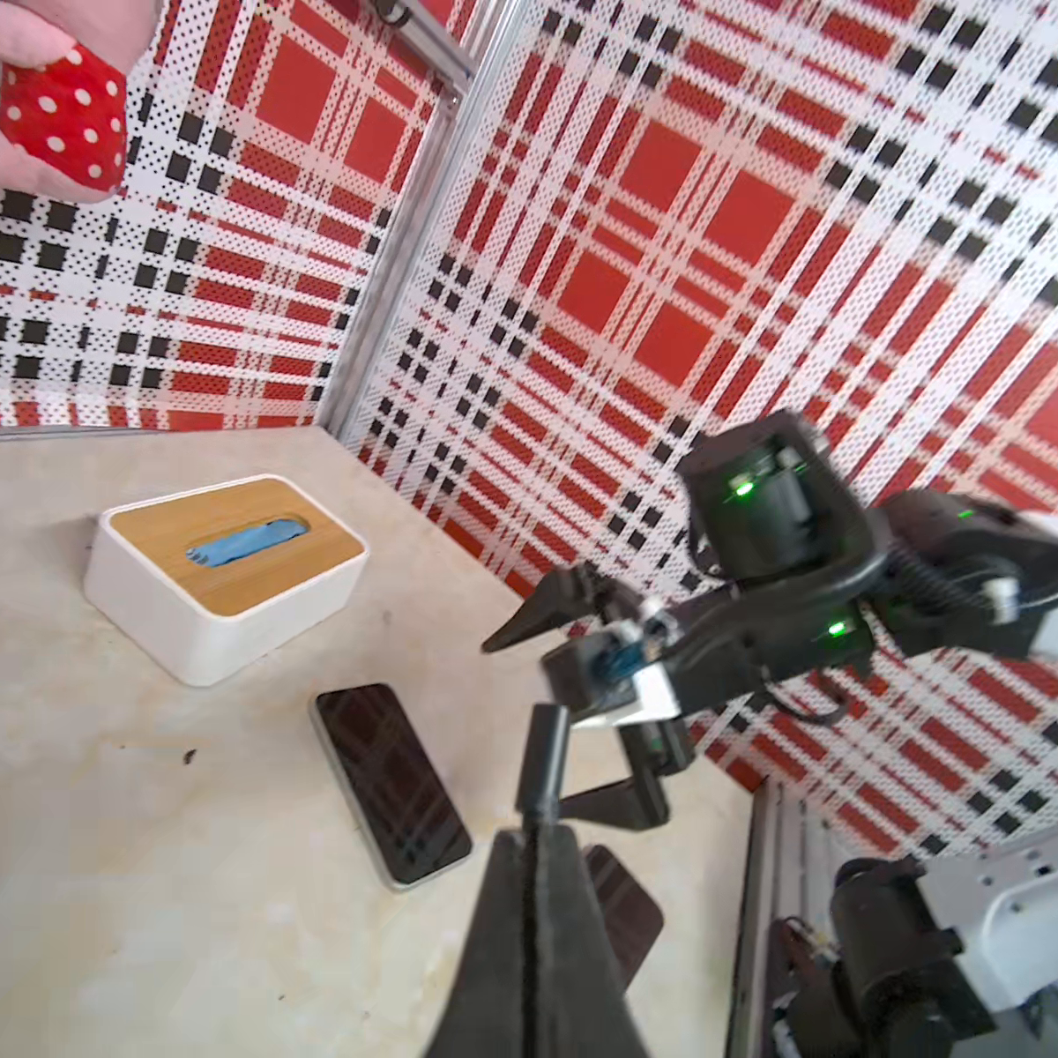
Prompt: What's the overall length of the phone seen at (418, 835)? Report lengths in centimetres. Round it. Format: JSON
Response: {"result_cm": 14}

Prompt: How wide do my fingers need to spread to hold the phone seen at (418, 835)? Report lengths in centimetres. Round it. Format: JSON
Response: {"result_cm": 7}

